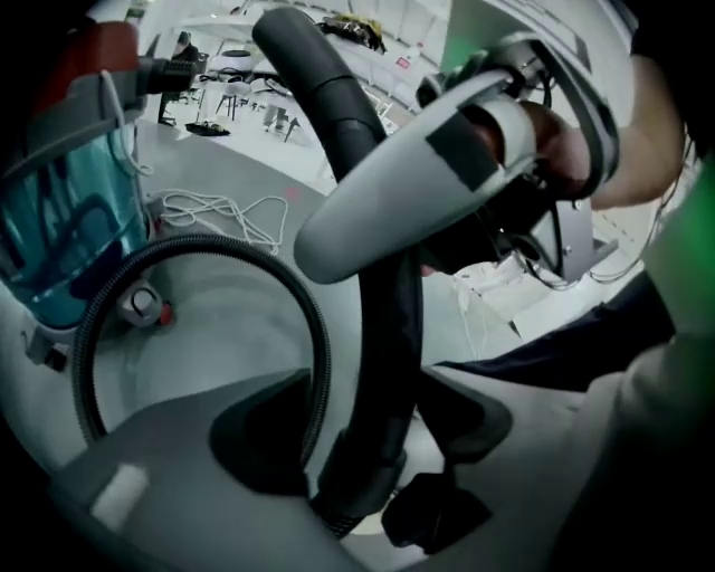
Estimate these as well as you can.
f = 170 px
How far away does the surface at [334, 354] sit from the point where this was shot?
15.2 inches
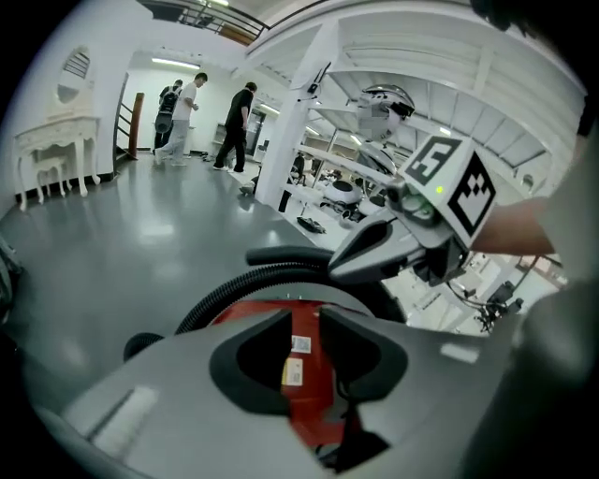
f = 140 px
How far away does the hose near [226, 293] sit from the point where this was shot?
7.5 inches
